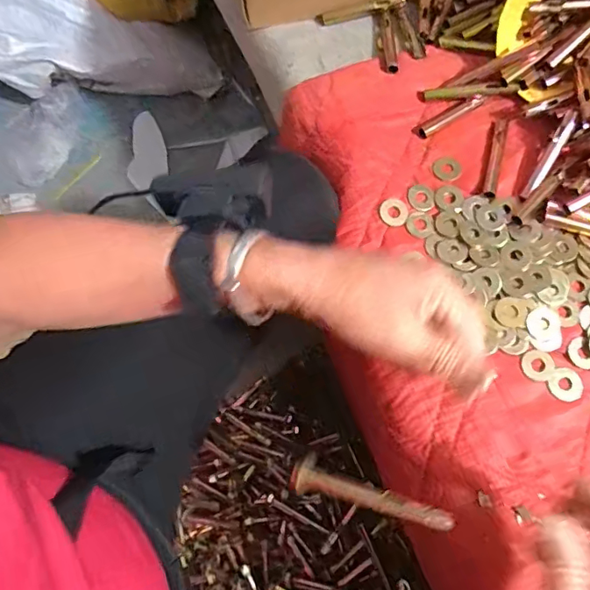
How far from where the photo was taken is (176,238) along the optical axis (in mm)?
300

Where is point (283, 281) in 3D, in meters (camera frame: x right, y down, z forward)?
(-0.005, -0.008, 0.282)

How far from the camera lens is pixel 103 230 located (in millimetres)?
311

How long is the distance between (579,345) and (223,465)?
0.52 metres

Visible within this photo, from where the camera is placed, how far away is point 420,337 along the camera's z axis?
274 millimetres

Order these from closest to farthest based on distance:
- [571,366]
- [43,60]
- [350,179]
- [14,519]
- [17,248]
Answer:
1. [14,519]
2. [17,248]
3. [571,366]
4. [350,179]
5. [43,60]

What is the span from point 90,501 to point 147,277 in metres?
0.16

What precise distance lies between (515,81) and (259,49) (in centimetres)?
26.3

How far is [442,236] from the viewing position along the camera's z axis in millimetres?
417

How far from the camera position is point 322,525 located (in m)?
0.67

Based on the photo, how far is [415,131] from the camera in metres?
0.46

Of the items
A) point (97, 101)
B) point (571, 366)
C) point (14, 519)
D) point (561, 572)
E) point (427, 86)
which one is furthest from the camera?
point (97, 101)

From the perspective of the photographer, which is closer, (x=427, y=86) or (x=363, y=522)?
(x=427, y=86)

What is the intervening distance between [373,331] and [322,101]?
0.953 feet

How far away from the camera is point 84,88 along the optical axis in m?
1.00

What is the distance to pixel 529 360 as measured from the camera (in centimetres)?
38.1

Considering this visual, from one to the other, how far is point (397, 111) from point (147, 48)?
66.5 cm

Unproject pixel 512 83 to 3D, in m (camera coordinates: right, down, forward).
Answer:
(0.200, -0.194, 0.443)

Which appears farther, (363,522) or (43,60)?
(43,60)

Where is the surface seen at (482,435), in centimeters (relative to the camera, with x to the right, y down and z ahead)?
(14.0, 10.3, 36.9)

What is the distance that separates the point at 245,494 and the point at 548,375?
1.557 feet

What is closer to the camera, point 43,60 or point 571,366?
point 571,366

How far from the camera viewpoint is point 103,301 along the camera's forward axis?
310 mm
